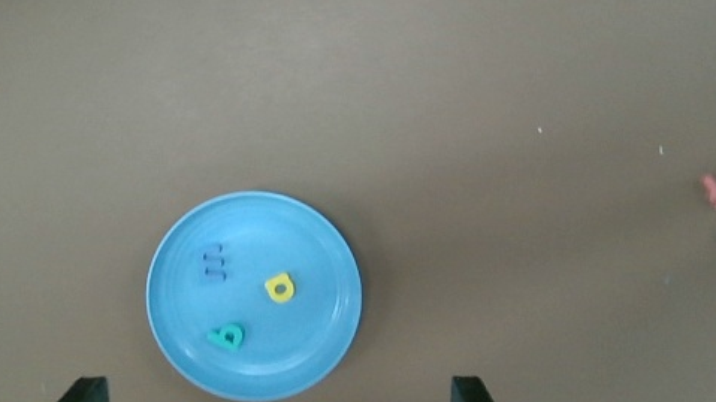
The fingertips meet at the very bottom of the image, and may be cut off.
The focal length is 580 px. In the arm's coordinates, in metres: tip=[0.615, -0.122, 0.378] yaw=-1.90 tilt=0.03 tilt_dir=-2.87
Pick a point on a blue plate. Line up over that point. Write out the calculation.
Blue plate: at (302, 347)
Spot straight below the gripper: (300, 190)
Gap right in the image ≈ -0.001 m
Gap up in the image ≈ -0.151 m
Image right, in the arm's axes = (cos(yaw), sin(yaw)) = (cos(-1.90), sin(-1.90)) = (-0.323, -0.946)
Image up, in the arm's axes = (-sin(yaw), cos(yaw)) = (0.946, -0.323)
Move = gap right · image right + gap up · image up = -0.001 · (-0.323, -0.946) + (-0.151) · (0.946, -0.323) = (-0.143, 0.050) m
Target = tip + move = (0.615, -0.122) + (-0.143, 0.050) = (0.472, -0.072) m
Distance to move = √((-0.143)² + 0.050²) = 0.151 m
Lined up to begin with (within 0.02 m)? 0.151 ≥ 0.02, so no
